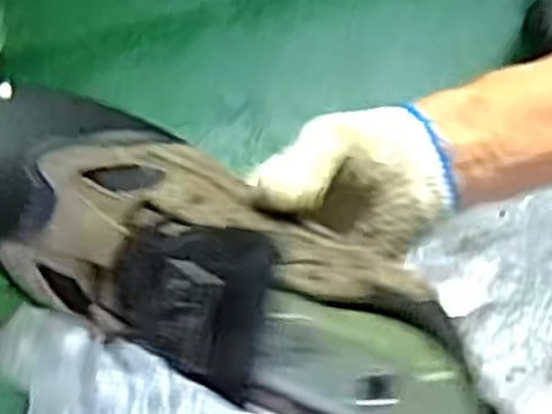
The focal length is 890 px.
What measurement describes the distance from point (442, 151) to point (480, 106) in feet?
0.107

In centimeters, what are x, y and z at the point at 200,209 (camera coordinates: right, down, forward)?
(-3.6, 0.1, 42.2)

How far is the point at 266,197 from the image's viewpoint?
431 mm

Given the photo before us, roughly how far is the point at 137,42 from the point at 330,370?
0.578 m

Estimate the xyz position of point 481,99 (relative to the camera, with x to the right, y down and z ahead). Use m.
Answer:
(0.114, -0.059, 0.491)

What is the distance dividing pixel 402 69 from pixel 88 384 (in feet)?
1.452

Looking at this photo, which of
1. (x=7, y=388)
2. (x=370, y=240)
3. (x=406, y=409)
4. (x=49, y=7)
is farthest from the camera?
(x=49, y=7)

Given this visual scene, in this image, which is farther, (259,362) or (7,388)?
(7,388)

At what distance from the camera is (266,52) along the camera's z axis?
899 millimetres

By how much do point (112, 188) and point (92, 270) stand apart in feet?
0.136

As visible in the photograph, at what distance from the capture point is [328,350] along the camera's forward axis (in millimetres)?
367

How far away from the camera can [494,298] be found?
2.541 feet

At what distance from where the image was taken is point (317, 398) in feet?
1.223

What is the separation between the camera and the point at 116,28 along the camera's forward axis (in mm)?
871

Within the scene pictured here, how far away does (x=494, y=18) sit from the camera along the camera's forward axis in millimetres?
908

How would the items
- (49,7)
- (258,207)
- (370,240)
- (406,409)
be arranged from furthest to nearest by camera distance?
(49,7), (370,240), (258,207), (406,409)

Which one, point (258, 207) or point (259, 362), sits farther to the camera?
point (258, 207)

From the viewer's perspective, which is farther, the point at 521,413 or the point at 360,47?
the point at 360,47

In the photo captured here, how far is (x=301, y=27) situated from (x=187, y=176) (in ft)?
1.652

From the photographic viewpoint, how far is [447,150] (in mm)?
493

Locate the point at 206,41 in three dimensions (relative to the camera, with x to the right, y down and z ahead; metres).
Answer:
(-0.069, -0.164, 0.887)

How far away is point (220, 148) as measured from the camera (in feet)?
2.784

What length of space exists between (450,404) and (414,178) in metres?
0.151
